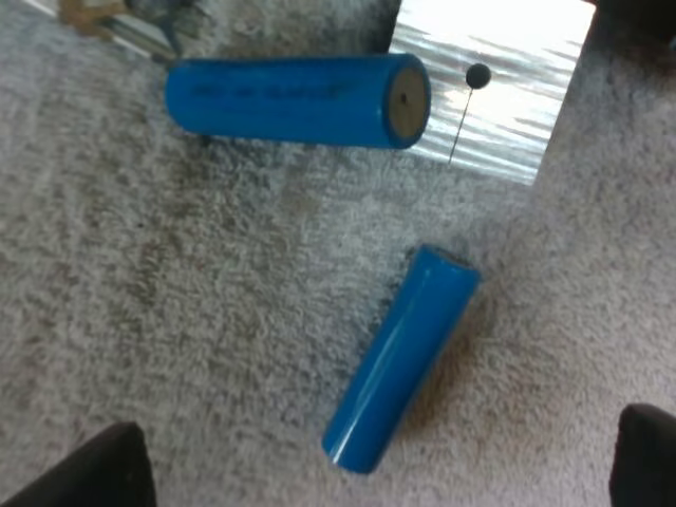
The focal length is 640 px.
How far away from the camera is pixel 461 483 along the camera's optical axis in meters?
0.187

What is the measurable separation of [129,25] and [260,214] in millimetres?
53

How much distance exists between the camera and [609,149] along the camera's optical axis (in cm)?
16.2

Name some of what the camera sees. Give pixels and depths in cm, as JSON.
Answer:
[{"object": "silver block", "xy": [496, 94], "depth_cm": 13.5}]

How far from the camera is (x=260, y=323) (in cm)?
17.6

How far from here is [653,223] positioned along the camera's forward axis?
167mm

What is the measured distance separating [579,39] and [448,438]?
0.110 m

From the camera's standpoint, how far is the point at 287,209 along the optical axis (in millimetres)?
168

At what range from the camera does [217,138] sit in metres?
0.163

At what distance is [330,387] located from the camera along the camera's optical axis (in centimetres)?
18.0

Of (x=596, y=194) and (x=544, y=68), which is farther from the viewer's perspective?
(x=596, y=194)

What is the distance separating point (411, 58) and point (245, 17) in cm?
5.5

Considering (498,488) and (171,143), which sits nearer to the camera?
(171,143)

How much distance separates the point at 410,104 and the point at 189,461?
12.2 centimetres

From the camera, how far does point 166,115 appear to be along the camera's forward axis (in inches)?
6.36

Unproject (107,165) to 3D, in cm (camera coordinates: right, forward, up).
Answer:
(-6.2, 16.5, 2.6)

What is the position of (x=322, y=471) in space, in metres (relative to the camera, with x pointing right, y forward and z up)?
(-0.008, 0.186, -0.059)

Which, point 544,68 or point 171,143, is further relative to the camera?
point 171,143
